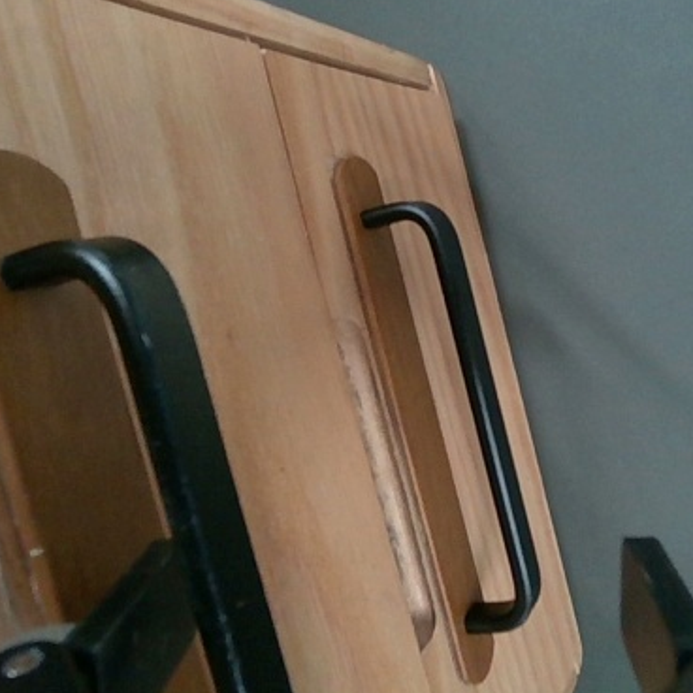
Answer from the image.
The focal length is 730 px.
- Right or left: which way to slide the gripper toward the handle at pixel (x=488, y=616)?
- Right
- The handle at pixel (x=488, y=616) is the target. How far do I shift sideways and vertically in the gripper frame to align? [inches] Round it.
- Right 1 in, down 3 in
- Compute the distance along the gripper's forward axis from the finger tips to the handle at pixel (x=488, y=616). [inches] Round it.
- About 5 in
